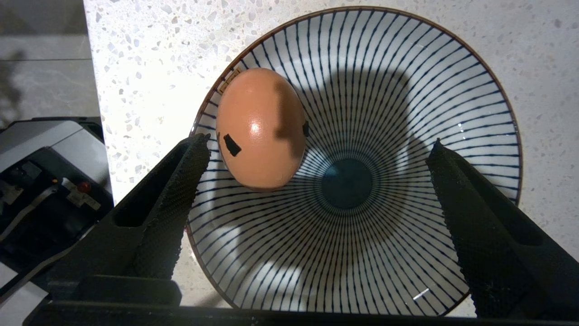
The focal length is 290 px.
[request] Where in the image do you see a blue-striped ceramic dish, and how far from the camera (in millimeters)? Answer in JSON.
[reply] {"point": [407, 90], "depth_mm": 156}
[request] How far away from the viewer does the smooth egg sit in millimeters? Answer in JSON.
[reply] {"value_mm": 121}
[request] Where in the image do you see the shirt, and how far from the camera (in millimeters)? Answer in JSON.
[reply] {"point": null, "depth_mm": null}
